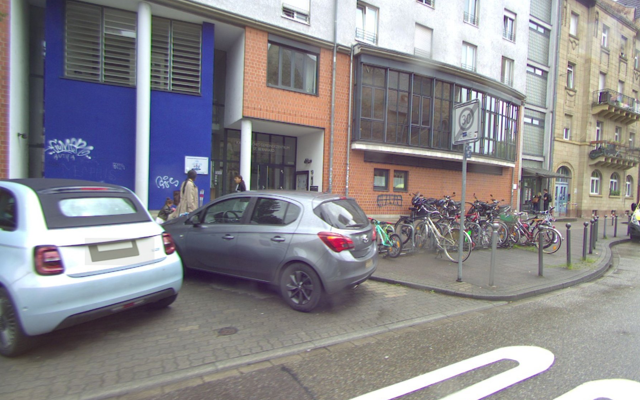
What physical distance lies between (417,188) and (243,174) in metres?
9.21

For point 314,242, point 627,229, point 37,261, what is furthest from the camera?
point 627,229

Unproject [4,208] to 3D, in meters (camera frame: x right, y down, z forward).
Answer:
(-3.06, 0.08, 3.51)

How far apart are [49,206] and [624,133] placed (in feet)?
129

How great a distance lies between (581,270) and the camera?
23.5ft

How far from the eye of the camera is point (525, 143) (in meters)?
23.7

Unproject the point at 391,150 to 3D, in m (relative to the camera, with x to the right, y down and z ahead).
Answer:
(3.37, -2.28, 16.70)

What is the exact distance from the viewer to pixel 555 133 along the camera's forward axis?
24.9 metres

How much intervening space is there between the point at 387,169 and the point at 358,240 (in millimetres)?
12963

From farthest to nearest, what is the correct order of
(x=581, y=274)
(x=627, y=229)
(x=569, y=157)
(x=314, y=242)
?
(x=569, y=157)
(x=627, y=229)
(x=581, y=274)
(x=314, y=242)

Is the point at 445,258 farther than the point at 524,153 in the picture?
No

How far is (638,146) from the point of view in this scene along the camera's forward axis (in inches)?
1275

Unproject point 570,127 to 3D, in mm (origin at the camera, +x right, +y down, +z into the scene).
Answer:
(18700, -5206, 25991)

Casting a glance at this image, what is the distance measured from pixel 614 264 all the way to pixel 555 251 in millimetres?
1278

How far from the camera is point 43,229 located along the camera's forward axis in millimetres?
3318

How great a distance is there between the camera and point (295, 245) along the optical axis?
179 inches

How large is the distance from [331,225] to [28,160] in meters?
13.6

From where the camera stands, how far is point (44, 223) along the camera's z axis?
3.33 metres

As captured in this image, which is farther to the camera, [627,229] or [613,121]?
[613,121]

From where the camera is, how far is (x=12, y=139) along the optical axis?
1098 centimetres

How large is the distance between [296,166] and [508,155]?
43.7 feet

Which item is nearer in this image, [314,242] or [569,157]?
[314,242]

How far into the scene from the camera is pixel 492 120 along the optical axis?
5.60 metres
